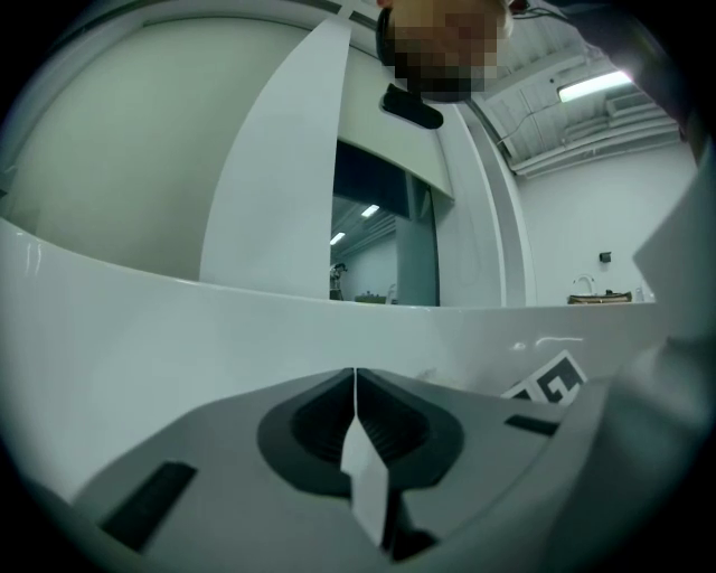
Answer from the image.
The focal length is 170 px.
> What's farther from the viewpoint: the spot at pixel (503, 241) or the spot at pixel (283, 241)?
the spot at pixel (503, 241)
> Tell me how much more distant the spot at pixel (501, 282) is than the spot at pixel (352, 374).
57 cm
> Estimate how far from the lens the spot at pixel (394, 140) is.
64 cm
